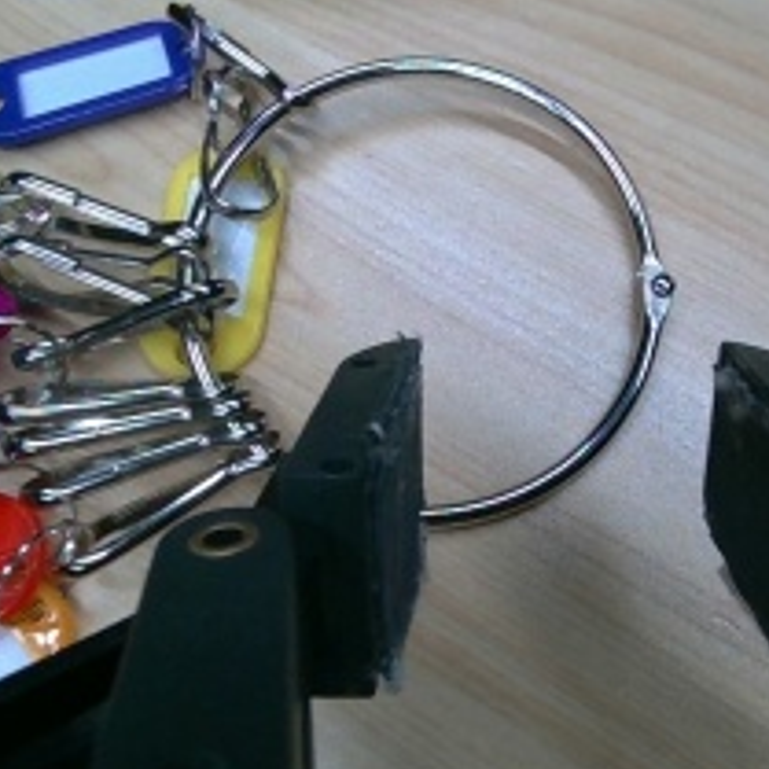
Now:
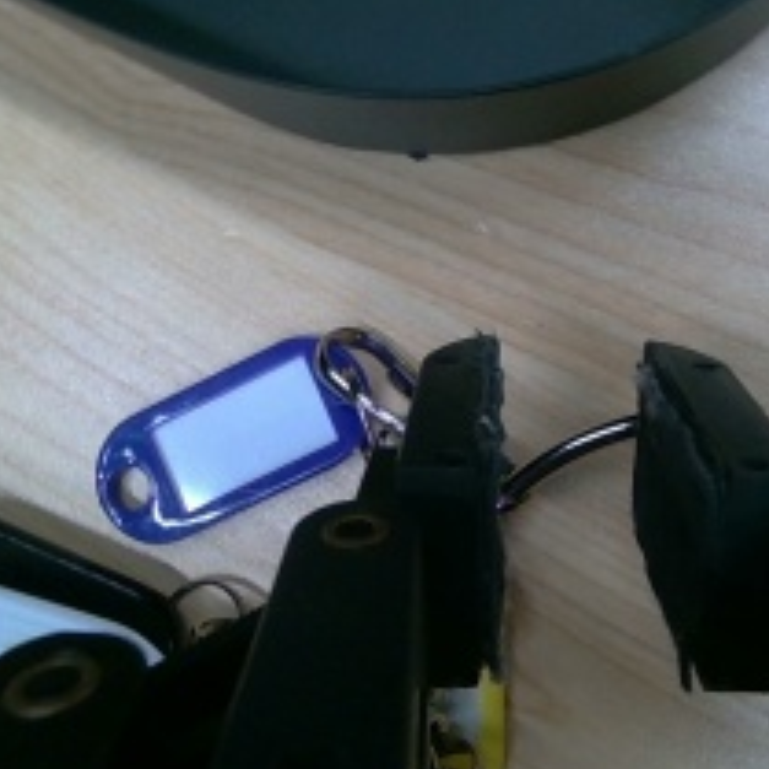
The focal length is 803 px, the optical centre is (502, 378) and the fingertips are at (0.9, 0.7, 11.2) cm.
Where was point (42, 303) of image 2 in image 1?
out of view
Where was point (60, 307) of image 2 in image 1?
out of view
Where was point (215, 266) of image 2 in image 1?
out of view
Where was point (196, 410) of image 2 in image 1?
[57, 65]
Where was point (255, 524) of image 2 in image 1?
[82, 148]
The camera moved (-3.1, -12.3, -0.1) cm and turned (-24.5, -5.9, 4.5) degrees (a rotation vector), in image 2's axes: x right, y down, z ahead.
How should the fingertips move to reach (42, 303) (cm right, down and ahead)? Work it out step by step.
Same point in image 1: out of view, so can't triangulate
Depth ≈ 13.0 cm
Right of the camera = (x − centre x) × depth ÷ focal length = (42 − 502) × 13.0 ÷ 803 = -7.4 cm
Down from the camera = (y − centre y) × depth ÷ focal length = (303 − 378) × 13.0 ÷ 803 = -1.2 cm
From the fingertips = (right, down, depth) − fingertips = (-7.4, -1.2, 13.0) − (0.9, 0.7, 11.2) = (-8.3, -1.9, 1.8) cm
Between the fingers? no
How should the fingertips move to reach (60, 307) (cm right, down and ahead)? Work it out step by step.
Same point in image 1: out of view, so can't triangulate
Depth ≈ 13.0 cm
Right of the camera = (x − centre x) × depth ÷ focal length = (60 − 502) × 13.0 ÷ 803 = -7.2 cm
Down from the camera = (y − centre y) × depth ÷ focal length = (307 − 378) × 13.0 ÷ 803 = -1.1 cm
From the fingertips = (right, down, depth) − fingertips = (-7.2, -1.1, 13.0) − (0.9, 0.7, 11.2) = (-8.1, -1.8, 1.8) cm
Between the fingers? no
